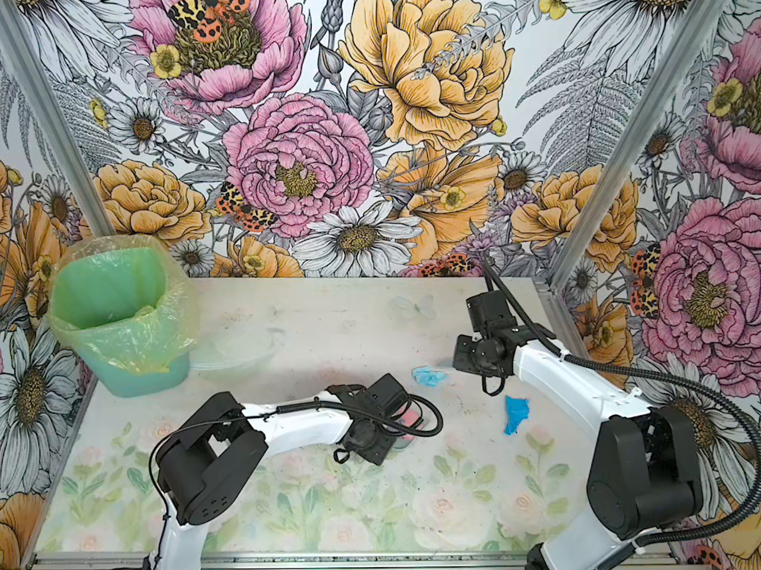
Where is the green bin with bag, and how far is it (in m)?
(128, 304), 1.000 m
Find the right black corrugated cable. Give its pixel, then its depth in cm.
(709, 391), 47.3 cm
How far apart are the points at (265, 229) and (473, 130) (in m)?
0.529
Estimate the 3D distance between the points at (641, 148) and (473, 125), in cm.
35.8
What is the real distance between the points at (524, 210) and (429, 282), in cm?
30.1
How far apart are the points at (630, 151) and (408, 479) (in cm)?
83.5
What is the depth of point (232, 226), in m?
1.130
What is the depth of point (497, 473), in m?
0.901
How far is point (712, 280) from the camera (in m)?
0.787
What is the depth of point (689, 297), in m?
0.837
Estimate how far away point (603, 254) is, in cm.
108.0
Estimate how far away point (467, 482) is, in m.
0.889
